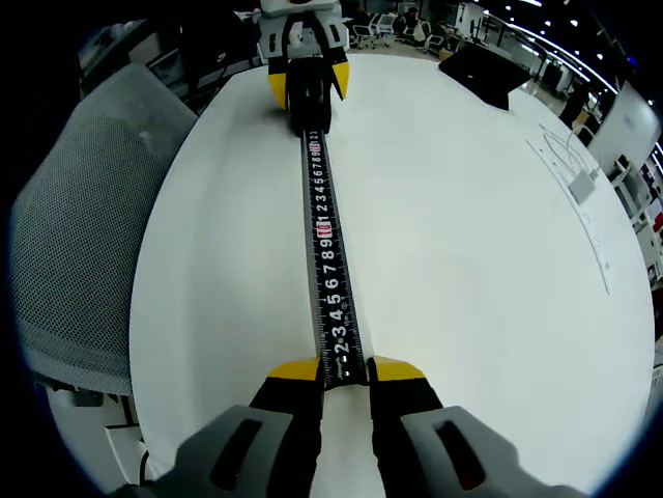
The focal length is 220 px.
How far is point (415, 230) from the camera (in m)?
0.164
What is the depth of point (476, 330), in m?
0.130
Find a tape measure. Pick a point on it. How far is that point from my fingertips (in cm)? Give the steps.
Where the fingertips would meet: pixel (346, 355), depth: about 12.5 cm
Tape measure: pixel (339, 342), depth: about 12.0 cm
Ahead = object depth - fingertip depth = 12.0 - 12.5 = -0.5 cm
Right of the fingertips: about -0.5 cm
Down from the fingertips: about -1.1 cm
Distance = sqrt(ahead^2 + right^2 + down^2) = sqrt((-0.5)^2 + (-0.5)^2 + (-1.1)^2) = 1.3 cm
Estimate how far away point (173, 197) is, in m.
0.190
